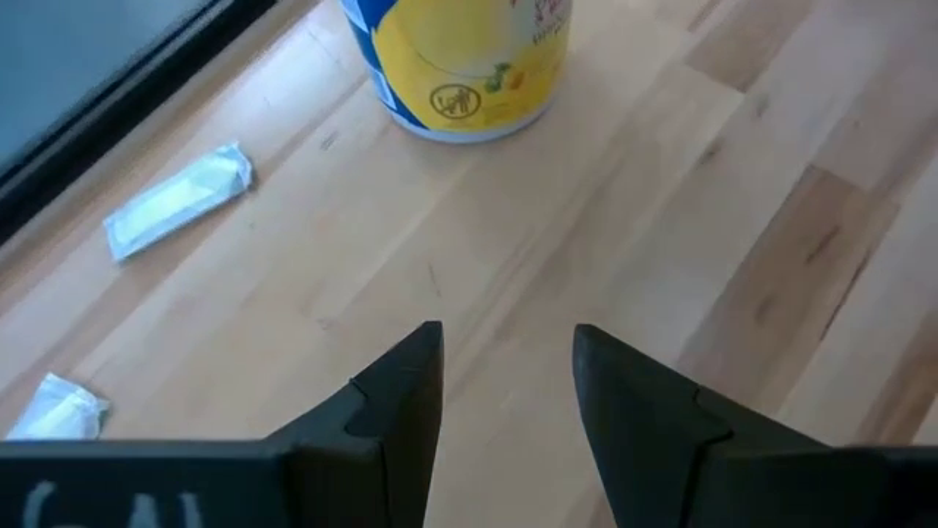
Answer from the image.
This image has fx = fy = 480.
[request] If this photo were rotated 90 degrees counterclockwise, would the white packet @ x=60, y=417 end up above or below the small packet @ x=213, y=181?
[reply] below
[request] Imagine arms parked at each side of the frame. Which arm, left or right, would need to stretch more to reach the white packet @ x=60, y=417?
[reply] right
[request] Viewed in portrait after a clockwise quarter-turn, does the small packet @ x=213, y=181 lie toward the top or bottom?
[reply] top
